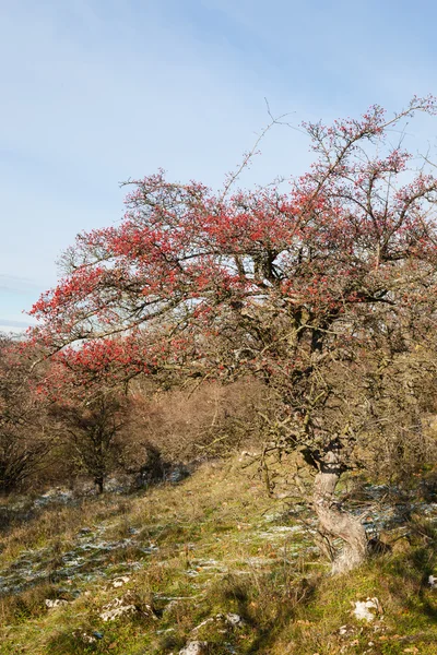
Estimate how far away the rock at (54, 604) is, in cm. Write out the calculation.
Edges: (44, 603), (67, 602)
Real size ≈ 32.7 cm
Size in pixels = √((67 − 44)² + (603 − 602)²) = 23 px
Focal length ≈ 470 px
Distance from the camera = focal length × real size ÷ size in pixels = 470 × 32.7 ÷ 23 = 668.2 cm
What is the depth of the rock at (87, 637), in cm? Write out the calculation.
Edges: (72, 636), (103, 638)
Real size ≈ 36.4 cm
Size in pixels = √((103 − 72)² + (638 − 636)²) = 31 px
Distance from the camera = focal length × real size ÷ size in pixels = 470 × 36.4 ÷ 31 = 551.9 cm
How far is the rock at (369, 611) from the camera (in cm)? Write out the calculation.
Edges: (352, 610), (381, 610)
Real size ≈ 33.4 cm
Size in pixels = 381 − 352 = 29 px
Distance from the camera = focal length × real size ÷ size in pixels = 470 × 33.4 ÷ 29 = 541.3 cm
